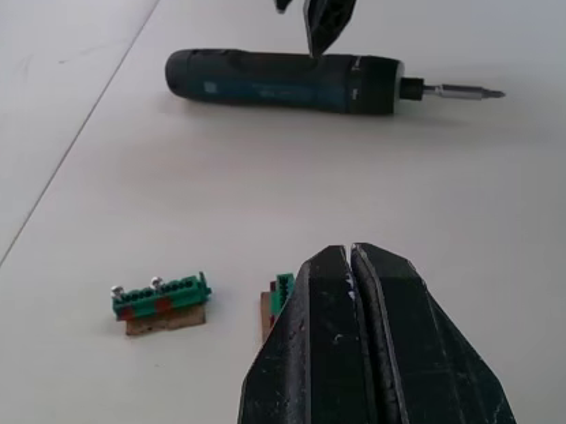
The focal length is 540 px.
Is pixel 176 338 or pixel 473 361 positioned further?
pixel 176 338

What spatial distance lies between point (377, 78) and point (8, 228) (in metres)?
0.224

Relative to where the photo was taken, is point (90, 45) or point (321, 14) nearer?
point (321, 14)

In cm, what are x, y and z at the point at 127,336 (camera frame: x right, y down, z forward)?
(-6.9, 5.5, 23.8)

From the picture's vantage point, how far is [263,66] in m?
0.330

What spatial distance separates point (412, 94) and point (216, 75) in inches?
4.80

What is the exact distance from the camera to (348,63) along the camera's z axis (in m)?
0.314

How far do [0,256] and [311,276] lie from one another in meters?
0.261

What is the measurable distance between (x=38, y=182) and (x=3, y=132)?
0.075 m

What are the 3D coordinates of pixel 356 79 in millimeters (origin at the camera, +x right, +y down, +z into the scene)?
(42, -76, 310)

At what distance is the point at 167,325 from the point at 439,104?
20.8cm

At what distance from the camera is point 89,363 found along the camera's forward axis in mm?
231

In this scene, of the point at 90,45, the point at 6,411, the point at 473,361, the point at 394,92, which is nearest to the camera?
the point at 473,361

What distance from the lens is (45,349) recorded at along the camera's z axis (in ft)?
0.786

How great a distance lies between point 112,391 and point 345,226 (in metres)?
0.128

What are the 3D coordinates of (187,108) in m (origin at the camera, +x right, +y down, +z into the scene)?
(-0.064, -0.070, 0.365)

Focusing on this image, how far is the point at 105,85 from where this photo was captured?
15.91 inches

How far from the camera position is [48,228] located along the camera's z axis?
0.296 meters

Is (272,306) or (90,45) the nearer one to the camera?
(272,306)

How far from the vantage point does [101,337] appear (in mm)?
240

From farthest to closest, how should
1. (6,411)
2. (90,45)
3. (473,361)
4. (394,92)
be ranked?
1. (90,45)
2. (394,92)
3. (6,411)
4. (473,361)

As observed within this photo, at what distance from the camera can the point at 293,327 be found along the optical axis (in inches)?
2.72

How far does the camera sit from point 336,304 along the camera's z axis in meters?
0.068
